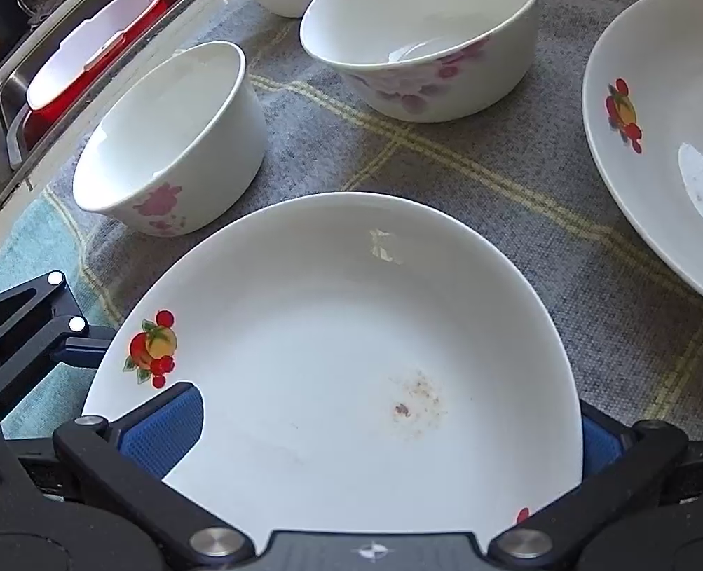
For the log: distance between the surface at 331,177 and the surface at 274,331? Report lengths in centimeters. ~8.9 cm
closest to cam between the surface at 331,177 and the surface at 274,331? The surface at 274,331
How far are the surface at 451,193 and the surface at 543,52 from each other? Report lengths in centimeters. ~9.5 cm
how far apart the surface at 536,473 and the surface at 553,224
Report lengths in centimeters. ~10.1 cm
